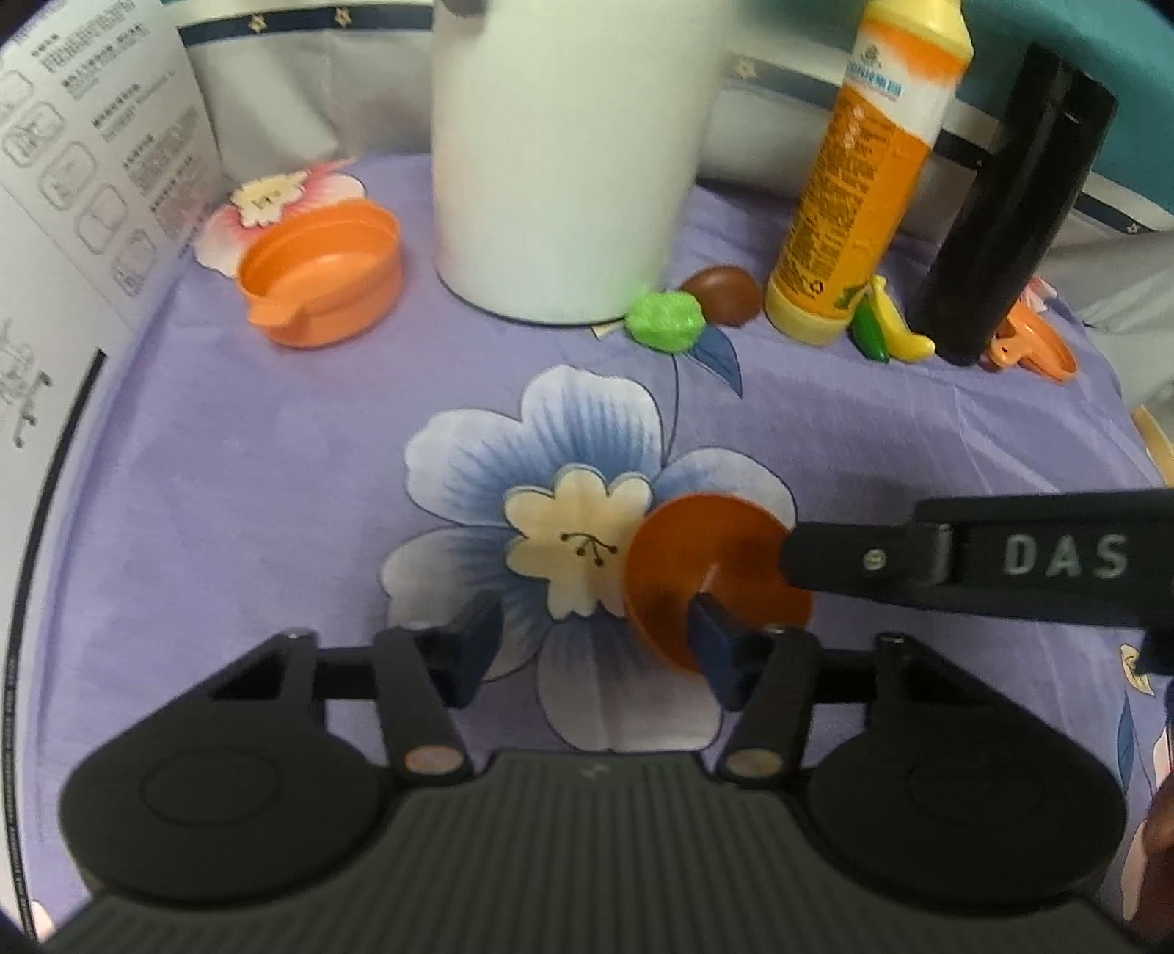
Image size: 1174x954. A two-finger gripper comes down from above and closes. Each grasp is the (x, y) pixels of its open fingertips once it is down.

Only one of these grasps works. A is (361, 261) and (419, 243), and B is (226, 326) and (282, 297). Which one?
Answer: B

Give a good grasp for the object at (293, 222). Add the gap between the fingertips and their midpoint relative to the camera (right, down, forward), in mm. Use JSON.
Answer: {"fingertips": [[215, 307], [297, 276]], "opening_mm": 51, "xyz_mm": [-183, -98, 245]}

